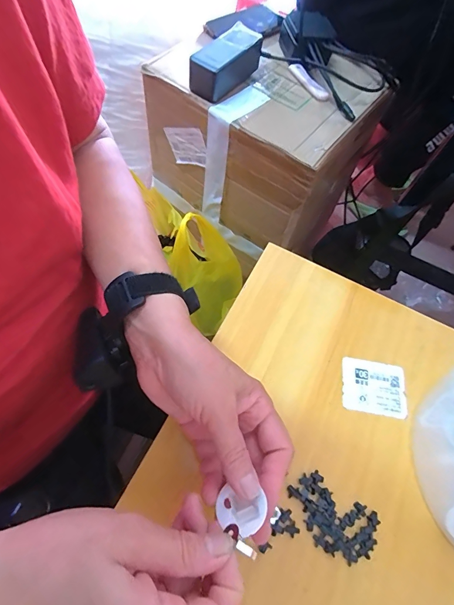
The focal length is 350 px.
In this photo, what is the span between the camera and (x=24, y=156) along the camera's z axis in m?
0.21

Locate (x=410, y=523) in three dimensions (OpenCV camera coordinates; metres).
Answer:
(0.145, 0.175, 0.283)

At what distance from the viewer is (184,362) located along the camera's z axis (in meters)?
0.23

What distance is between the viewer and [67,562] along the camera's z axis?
15.9 cm

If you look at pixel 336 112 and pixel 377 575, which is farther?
pixel 336 112

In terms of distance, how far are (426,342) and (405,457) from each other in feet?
0.38

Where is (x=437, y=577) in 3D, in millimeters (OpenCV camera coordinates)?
(159, 207, 271)

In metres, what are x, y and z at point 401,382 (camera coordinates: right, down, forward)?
(0.166, 0.076, 0.339)

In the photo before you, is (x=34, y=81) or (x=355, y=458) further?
(x=355, y=458)

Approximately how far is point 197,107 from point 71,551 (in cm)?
56.7

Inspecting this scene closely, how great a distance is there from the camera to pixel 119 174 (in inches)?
12.12

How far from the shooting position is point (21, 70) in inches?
7.89

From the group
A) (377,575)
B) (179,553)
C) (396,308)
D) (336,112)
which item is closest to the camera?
(179,553)

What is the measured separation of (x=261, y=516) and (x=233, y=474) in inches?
1.19

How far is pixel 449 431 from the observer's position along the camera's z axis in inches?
12.41

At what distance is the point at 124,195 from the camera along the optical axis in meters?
0.30

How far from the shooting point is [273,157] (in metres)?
0.53

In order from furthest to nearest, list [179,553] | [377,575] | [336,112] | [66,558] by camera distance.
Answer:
[336,112]
[377,575]
[179,553]
[66,558]

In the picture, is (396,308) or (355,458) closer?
(355,458)

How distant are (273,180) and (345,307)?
280 millimetres

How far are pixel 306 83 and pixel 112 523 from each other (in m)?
0.65

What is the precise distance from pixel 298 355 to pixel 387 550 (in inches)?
6.47

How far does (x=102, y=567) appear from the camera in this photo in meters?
0.16
